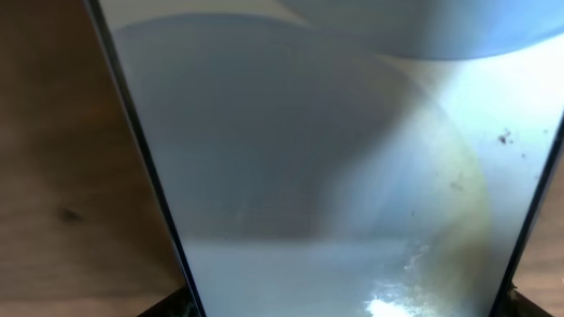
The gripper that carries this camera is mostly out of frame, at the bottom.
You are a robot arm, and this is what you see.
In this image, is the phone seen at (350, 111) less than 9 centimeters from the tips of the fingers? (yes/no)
yes
